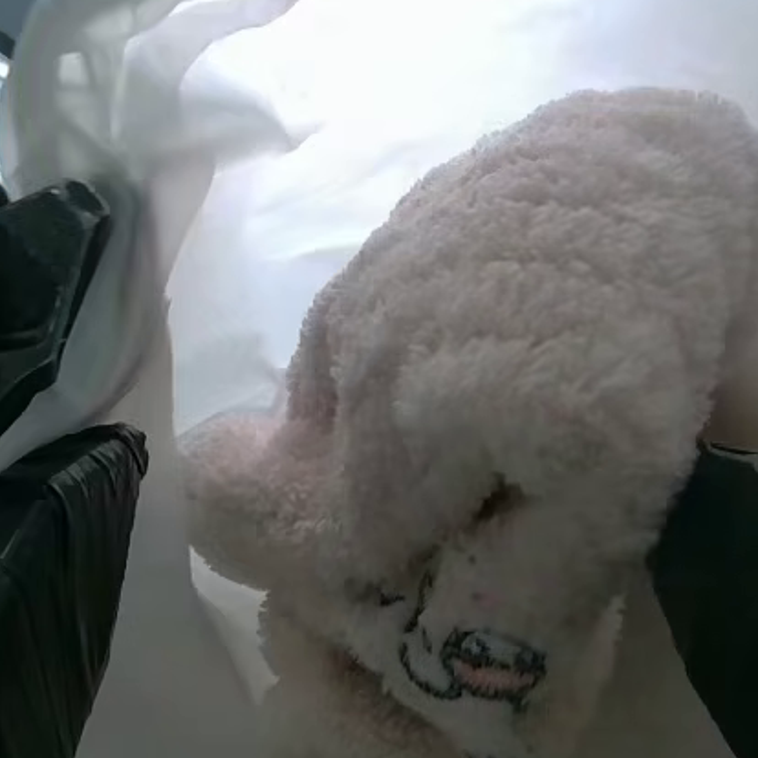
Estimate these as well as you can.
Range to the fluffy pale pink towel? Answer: About 7.0 centimeters.
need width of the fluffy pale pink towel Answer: About 5.3 centimeters.
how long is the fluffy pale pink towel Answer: About 9.8 centimeters.
